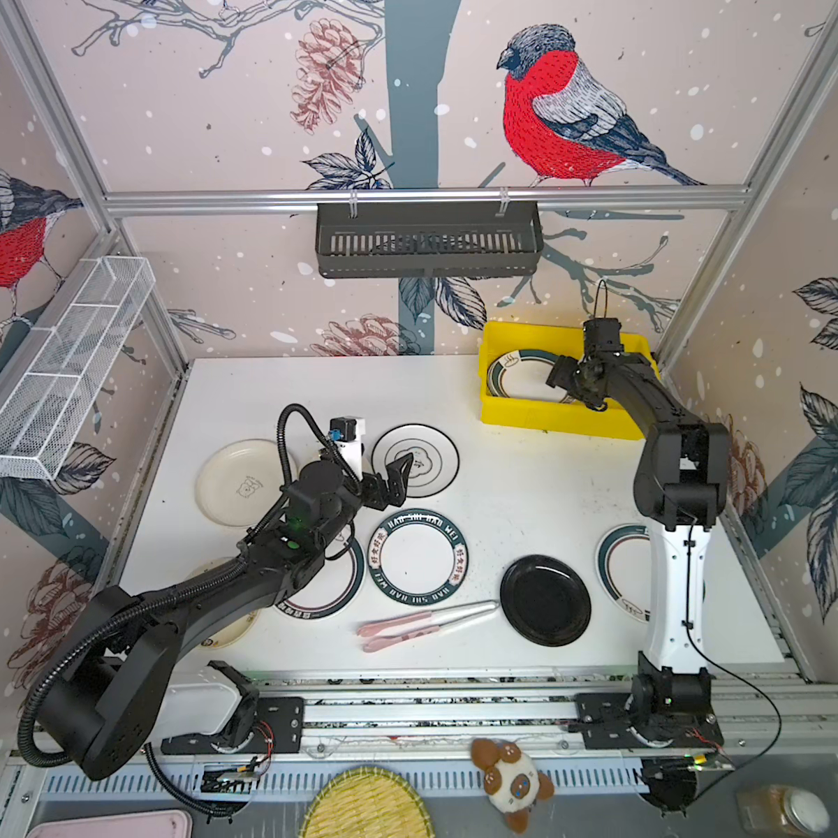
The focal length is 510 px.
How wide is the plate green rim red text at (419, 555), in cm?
18.5
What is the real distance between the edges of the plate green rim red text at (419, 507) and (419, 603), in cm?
17.4
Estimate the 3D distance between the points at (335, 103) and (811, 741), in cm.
124.1
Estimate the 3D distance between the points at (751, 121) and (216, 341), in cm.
117.0
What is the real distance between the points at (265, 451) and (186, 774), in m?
0.56
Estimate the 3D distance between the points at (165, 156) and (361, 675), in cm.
96.4
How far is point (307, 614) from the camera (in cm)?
84.2
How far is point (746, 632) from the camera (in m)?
0.84
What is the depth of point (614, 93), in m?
0.86
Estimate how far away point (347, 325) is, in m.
1.23
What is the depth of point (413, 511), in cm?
96.8
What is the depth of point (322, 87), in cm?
85.4
